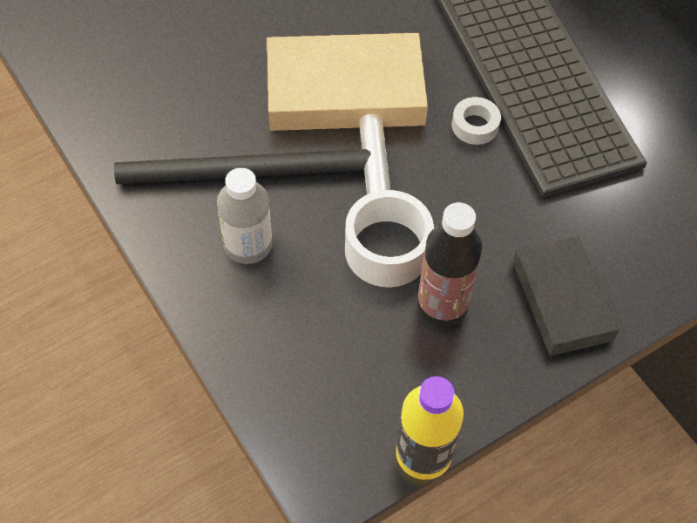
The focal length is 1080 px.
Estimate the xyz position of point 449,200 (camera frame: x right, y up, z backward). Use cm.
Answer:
(11.4, 6.9, -122.3)

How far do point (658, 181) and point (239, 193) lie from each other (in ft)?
1.612

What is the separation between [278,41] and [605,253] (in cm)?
45.7

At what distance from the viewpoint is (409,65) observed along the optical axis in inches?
50.29

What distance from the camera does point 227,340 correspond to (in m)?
1.127

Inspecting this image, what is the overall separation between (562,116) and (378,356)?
377 mm

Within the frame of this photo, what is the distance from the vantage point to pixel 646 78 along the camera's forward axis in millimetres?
1321

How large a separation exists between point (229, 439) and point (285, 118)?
888 mm

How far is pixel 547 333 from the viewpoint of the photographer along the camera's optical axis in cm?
111.4

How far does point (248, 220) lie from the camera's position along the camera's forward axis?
1.104 meters

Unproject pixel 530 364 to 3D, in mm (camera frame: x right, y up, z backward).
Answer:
(187, -107, -1118)

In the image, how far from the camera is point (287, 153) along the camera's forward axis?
1.223 meters

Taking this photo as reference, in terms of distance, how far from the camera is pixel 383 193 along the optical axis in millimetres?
1168

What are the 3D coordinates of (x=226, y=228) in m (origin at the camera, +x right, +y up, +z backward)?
(-0.127, 0.034, -1.127)

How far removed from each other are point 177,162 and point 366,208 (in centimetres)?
22.2

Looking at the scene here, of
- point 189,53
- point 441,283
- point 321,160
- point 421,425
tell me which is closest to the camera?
point 421,425

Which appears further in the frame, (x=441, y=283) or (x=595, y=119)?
(x=595, y=119)

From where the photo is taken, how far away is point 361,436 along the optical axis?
1074 mm

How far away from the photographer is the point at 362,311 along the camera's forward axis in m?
1.147

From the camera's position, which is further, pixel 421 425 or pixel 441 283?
pixel 441 283

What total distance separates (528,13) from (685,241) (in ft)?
1.167

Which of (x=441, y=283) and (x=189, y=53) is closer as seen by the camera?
(x=441, y=283)

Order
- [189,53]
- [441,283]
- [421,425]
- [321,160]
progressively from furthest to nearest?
[189,53], [321,160], [441,283], [421,425]
